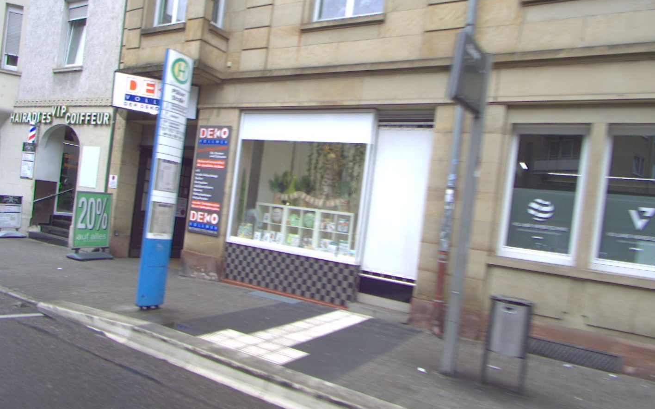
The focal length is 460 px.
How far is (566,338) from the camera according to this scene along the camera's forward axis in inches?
239

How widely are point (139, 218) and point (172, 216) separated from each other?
563 cm

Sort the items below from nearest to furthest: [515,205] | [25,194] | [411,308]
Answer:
[515,205] → [411,308] → [25,194]

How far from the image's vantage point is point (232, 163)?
9168 mm

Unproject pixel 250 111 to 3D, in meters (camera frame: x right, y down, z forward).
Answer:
(-1.54, -1.77, 9.13)

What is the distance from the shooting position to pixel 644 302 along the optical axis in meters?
5.74

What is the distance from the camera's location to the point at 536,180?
10967 millimetres

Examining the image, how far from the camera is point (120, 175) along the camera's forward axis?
10.9 metres

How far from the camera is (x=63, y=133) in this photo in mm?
13205

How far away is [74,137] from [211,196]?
6853mm

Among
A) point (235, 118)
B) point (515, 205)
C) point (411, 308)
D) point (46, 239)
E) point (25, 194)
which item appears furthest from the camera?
point (25, 194)

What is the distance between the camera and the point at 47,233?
12.8 metres

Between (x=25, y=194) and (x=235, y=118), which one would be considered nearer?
(x=235, y=118)

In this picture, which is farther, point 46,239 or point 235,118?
point 46,239

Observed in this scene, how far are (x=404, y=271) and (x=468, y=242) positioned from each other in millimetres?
2739

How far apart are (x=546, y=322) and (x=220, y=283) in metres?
5.76

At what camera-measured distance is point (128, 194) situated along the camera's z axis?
36.6 ft

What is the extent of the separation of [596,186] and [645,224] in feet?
2.50

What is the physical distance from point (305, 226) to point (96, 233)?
5.04 m

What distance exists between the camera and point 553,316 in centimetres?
622

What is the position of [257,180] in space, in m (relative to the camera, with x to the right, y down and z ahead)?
(-1.71, -0.56, 11.10)

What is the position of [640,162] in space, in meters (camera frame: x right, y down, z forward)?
(6.72, -0.86, 10.09)
